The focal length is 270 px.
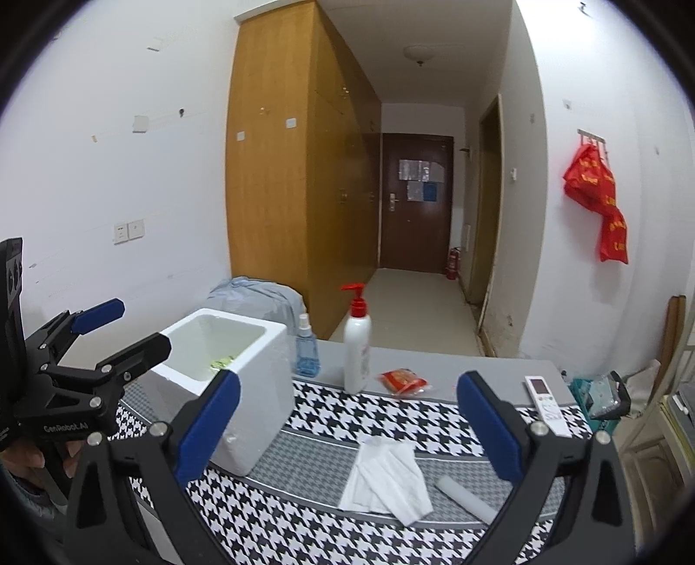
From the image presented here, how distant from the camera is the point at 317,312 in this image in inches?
70.60

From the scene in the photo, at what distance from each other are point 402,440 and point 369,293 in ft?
8.84

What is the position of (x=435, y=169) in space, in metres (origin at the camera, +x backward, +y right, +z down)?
(-3.299, 1.227, -1.768)

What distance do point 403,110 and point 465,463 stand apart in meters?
4.09

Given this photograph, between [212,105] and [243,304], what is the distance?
4.158ft

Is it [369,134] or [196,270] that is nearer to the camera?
[196,270]

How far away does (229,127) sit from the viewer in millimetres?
1344

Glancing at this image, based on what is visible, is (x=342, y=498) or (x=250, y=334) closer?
(x=342, y=498)

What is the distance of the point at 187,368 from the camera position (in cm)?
37.0

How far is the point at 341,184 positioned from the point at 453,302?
1.75 metres

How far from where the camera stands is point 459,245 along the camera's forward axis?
3531 mm

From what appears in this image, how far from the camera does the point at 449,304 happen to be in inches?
108.13

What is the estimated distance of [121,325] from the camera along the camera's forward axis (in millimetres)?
901

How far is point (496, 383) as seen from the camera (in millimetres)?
462

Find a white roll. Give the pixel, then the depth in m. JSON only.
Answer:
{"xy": [465, 498], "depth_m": 0.238}

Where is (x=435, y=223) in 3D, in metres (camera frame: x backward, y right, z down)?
(-3.564, 1.248, -1.036)

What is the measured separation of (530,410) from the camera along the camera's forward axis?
377mm

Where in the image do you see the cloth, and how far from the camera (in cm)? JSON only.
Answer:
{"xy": [387, 478], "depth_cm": 28.4}

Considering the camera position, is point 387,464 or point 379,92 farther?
point 379,92
